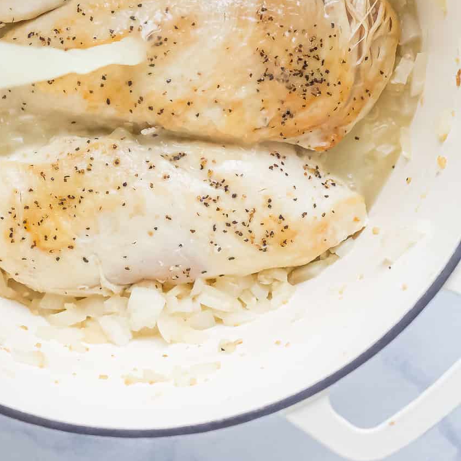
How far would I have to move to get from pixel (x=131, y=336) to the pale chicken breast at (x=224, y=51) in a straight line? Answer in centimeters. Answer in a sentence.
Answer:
That's roughly 13.3 cm.
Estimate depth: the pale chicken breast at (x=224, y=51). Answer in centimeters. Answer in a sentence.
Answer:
I'd say 51.8 cm.
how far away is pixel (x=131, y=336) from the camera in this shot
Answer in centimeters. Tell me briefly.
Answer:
Roughly 54.7 cm.
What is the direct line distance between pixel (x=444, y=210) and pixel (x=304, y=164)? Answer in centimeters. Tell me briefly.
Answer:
About 6.4 cm, straight-line.
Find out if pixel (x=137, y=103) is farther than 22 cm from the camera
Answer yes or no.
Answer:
yes
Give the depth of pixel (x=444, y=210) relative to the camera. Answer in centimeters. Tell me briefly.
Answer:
Roughly 51.2 cm.
